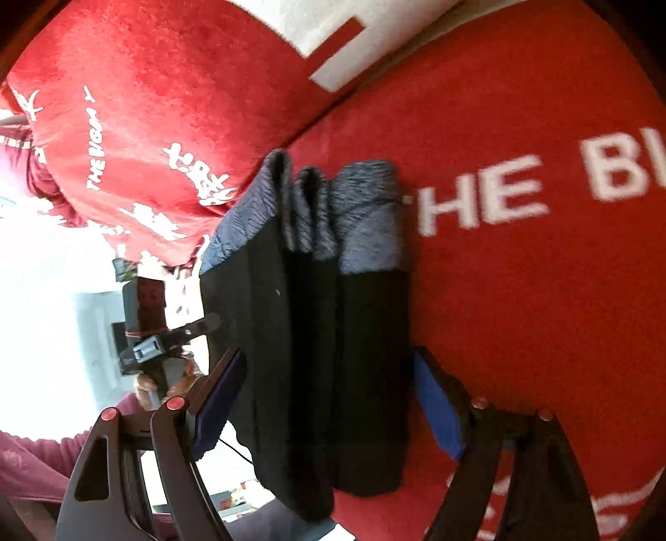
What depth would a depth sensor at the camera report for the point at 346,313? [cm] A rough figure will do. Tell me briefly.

The depth at the point at 346,313 is 11 cm.

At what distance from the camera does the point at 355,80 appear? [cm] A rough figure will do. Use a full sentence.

The point at 355,80 lies at roughly 14 cm from the camera.

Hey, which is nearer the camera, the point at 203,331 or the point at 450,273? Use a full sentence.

Looking at the point at 203,331 and the point at 450,273, what sits nearer the lens is the point at 450,273.

